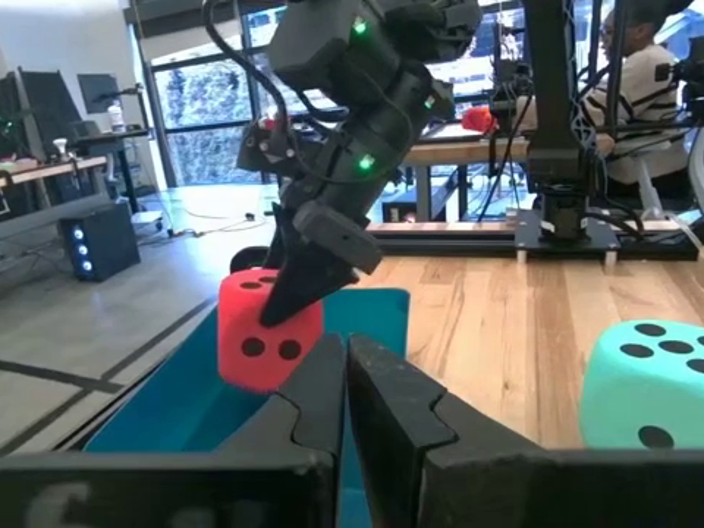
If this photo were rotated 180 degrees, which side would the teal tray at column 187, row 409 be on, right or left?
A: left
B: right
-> B: right
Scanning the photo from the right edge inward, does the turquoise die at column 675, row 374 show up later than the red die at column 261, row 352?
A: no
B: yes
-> A: no
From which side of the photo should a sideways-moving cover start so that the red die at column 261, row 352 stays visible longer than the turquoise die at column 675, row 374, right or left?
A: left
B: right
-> B: right
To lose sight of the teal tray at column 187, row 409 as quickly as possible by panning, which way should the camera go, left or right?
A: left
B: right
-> B: right
